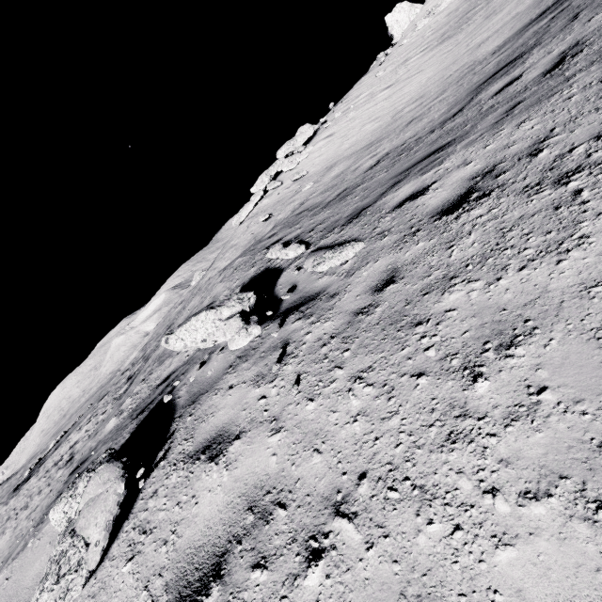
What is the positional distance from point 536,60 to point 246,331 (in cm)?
773

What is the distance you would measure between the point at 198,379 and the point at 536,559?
3.92m

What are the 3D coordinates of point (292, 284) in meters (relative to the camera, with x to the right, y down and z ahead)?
(-0.14, -0.26, 4.82)

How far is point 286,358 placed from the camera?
10.5 ft

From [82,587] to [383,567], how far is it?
256cm

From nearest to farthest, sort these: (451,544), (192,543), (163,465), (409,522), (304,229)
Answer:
(451,544) → (409,522) → (192,543) → (163,465) → (304,229)

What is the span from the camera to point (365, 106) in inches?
679

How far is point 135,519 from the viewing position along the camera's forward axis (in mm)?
2707

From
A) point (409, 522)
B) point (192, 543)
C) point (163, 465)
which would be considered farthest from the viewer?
point (163, 465)

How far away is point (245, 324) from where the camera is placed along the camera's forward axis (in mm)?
3652

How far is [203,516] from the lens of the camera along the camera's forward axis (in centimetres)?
224

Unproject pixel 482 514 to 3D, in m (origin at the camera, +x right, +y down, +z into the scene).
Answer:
(0.78, 0.92, 1.29)

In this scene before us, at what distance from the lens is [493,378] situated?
1.68 meters

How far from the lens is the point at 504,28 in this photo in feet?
36.8

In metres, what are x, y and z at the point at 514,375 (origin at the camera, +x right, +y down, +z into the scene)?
(1.15, 0.40, 1.62)

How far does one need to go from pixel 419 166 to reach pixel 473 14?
2001cm

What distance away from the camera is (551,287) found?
74.4 inches

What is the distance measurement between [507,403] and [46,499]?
1750 cm

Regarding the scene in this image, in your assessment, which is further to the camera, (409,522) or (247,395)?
(247,395)

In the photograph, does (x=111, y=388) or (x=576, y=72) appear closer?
(x=576, y=72)

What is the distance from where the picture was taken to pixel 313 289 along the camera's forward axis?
4.15 metres

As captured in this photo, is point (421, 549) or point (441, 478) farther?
point (441, 478)

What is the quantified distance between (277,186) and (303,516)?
16.2m
